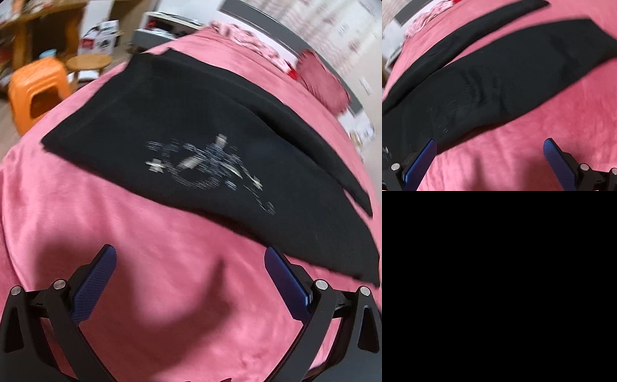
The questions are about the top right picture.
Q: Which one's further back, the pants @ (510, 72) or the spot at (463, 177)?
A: pants @ (510, 72)
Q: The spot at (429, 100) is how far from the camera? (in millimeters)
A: 248
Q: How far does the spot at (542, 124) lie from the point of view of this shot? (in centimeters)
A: 16
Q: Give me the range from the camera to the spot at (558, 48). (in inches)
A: 8
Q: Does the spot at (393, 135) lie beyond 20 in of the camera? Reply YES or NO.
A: NO
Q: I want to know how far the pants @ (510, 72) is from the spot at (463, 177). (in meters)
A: 0.18
